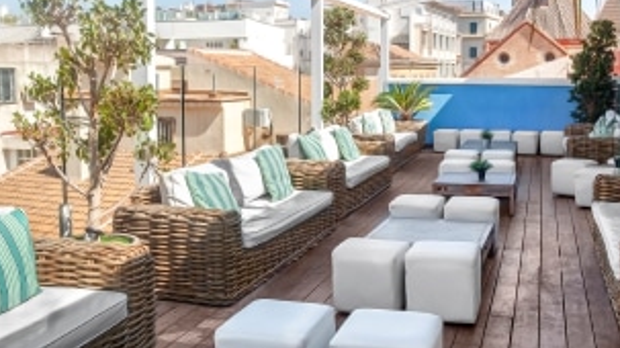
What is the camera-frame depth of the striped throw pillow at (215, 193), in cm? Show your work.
Edges: (185, 174), (238, 209)
Actual size across the view: about 42.6 cm
Size in the image = sqrt((238 - 185)^2 + (209 - 174)^2) = 64 px
Focal length: about 710 px
Distance = focal length * actual size / size in the image = 710 * 42.6 / 64 = 472.6 cm
